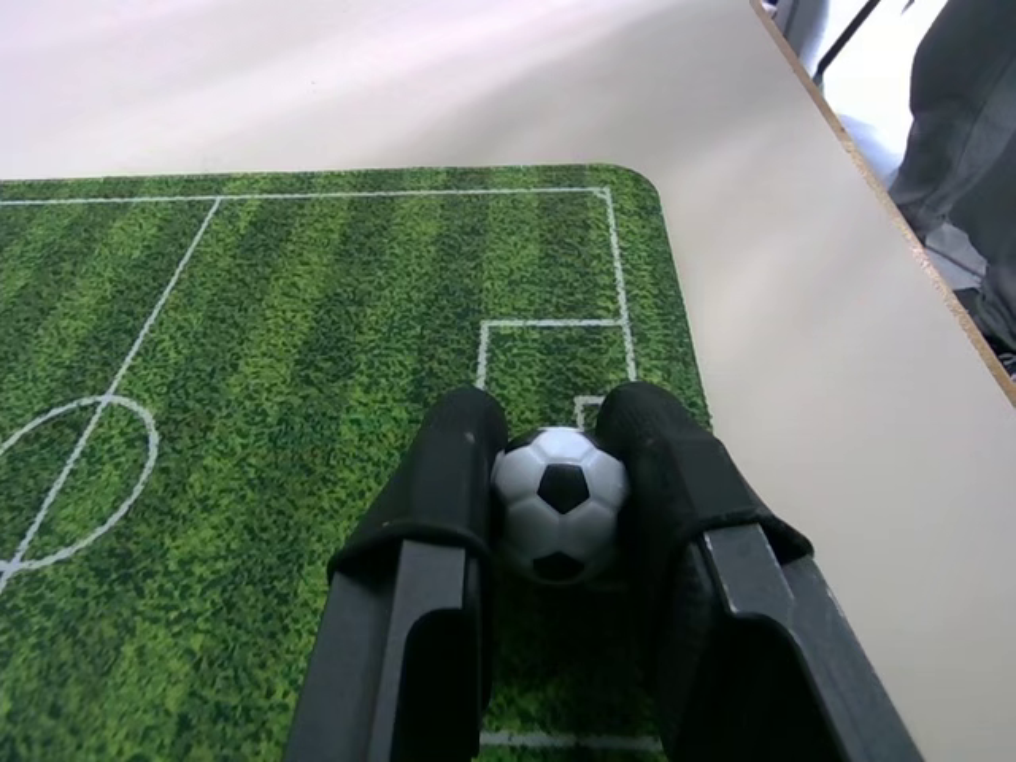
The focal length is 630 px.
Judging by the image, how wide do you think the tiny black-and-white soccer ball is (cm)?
1.5

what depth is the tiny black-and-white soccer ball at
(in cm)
7.7

